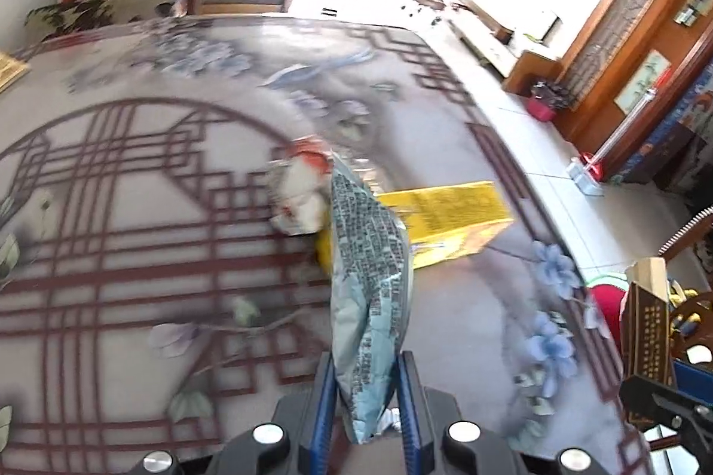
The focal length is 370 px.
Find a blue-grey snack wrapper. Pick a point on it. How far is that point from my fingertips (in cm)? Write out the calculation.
Where the fingertips would meet: pixel (367, 366), depth ~ 13.1 cm
Blue-grey snack wrapper: pixel (369, 278), depth ~ 11.0 cm
Forward = object depth - fingertip depth = 11.0 - 13.1 = -2.1 cm
Right of the fingertips ~ 0.0 cm
Down from the fingertips ~ -3.2 cm
Straight-line distance = sqrt(forward**2 + right**2 + down**2) = sqrt((-2.1)**2 + 0.0**2 + (-3.2)**2) = 3.8 cm
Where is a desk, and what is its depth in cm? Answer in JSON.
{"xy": [103, 254], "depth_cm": 21.8}
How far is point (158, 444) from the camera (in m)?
0.173
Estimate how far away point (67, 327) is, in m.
0.185
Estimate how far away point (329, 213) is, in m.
0.232
